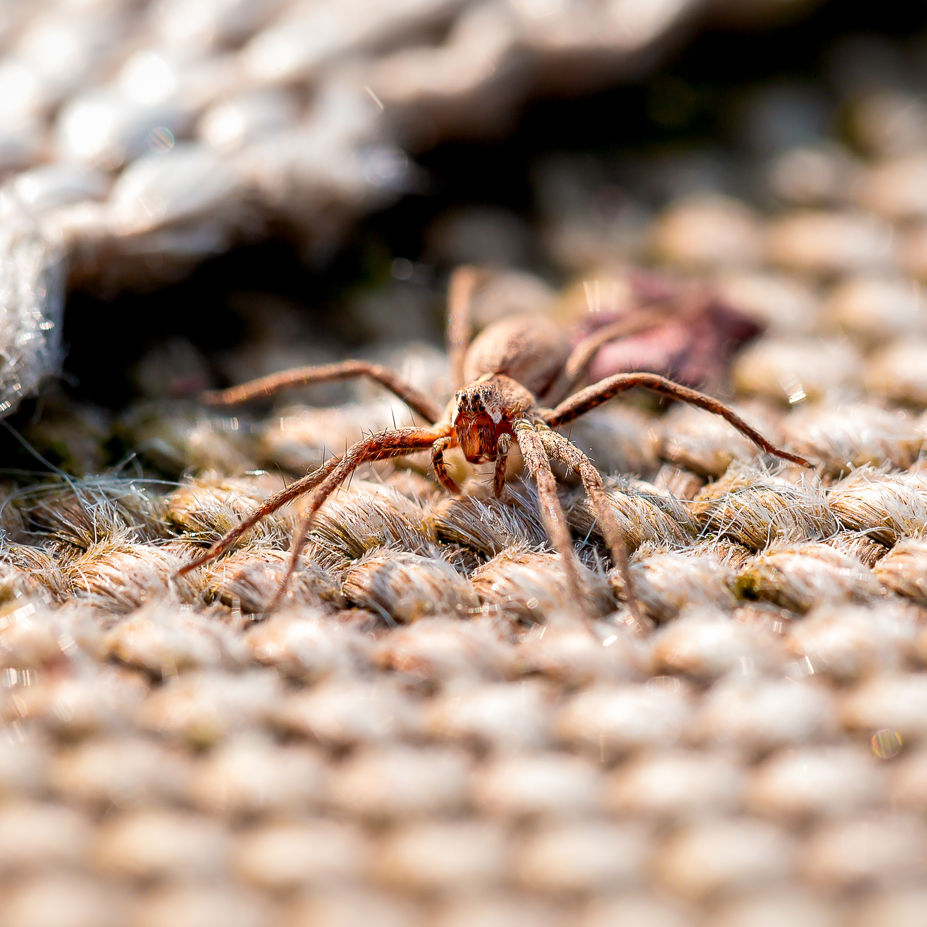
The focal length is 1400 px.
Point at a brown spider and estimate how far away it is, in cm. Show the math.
Pixel: (486, 420)
Edges: (205, 401), (803, 460)
Apparent size = √((803 - 205)² + (460 - 401)²) = 601 px
True size ≈ 2.8 cm
Depth = focal length · true size / apparent size = 1400 · 2.8 / 601 = 6.5 cm
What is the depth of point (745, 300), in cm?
7.0
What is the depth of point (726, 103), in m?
0.081
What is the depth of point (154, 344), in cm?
6.9
